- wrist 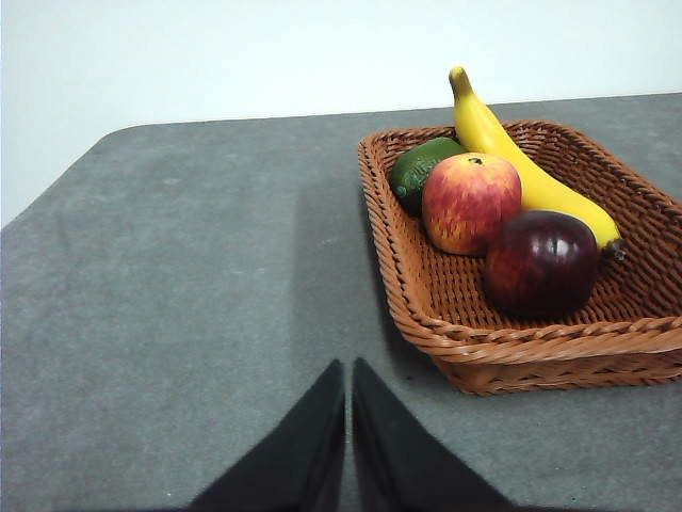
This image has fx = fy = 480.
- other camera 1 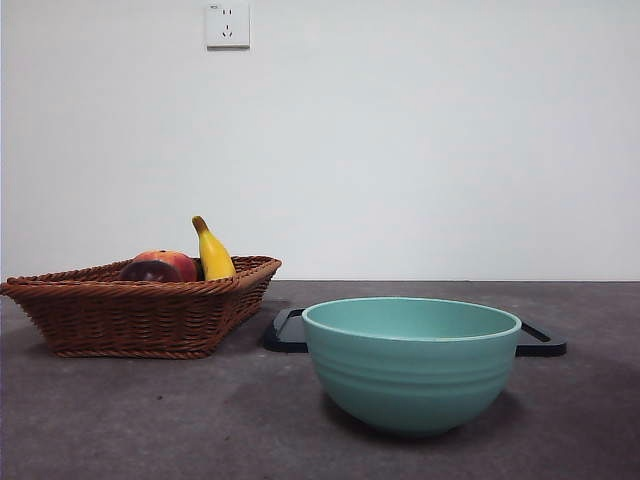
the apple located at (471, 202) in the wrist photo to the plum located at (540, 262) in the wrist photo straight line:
7.3cm.
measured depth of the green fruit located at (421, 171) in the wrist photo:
38.4cm.
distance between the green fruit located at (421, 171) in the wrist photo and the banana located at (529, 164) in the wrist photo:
8.4cm.
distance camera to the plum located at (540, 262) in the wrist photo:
26.6cm.
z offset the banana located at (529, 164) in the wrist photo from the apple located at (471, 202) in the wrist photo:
5.8cm.
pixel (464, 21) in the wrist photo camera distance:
65.5cm.
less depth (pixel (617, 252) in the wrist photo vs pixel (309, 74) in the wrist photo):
Pixel (617, 252) in the wrist photo.
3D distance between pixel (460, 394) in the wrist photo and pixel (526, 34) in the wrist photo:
58.8cm.
